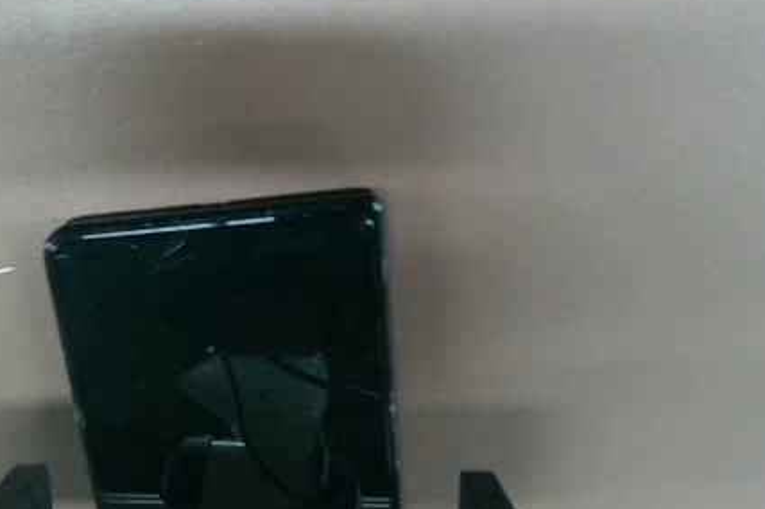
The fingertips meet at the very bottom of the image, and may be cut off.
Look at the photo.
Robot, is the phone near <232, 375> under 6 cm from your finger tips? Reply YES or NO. YES
